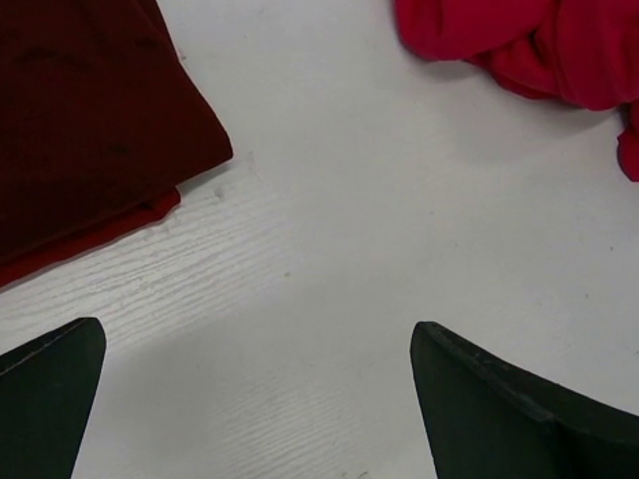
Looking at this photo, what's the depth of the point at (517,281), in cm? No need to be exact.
36
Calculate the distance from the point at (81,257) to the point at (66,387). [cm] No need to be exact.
19
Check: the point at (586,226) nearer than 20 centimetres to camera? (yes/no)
no
